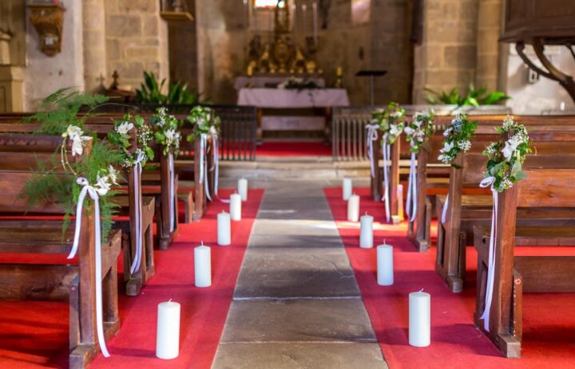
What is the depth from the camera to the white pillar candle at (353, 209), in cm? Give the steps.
Edges: (353, 193), (352, 222)
True span across the line of sight ≈ 26.4 cm
Span in pixels = √((353 - 352)² + (222 - 193)²) = 29 px
Focal length ≈ 700 px
Depth = focal length · true span / span in pixels = 700 · 26.4 / 29 = 637.2 cm
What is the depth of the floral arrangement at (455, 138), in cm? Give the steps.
Edges: (465, 114), (450, 164)
True span across the line of sight ≈ 31.2 cm
Span in pixels = √((465 - 450)² + (164 - 114)²) = 52 px
Depth = focal length · true span / span in pixels = 700 · 31.2 / 52 = 420.0 cm
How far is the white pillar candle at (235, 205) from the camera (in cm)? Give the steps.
Edges: (235, 193), (235, 220)
True span across the line of sight ≈ 26.0 cm
Span in pixels = 220 - 193 = 27 px
Depth = focal length · true span / span in pixels = 700 · 26.0 / 27 = 674.1 cm
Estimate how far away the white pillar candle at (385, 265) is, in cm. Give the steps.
Edges: (385, 240), (385, 286)
True span across the line of sight ≈ 28.9 cm
Span in pixels = 286 - 240 = 46 px
Depth = focal length · true span / span in pixels = 700 · 28.9 / 46 = 439.8 cm
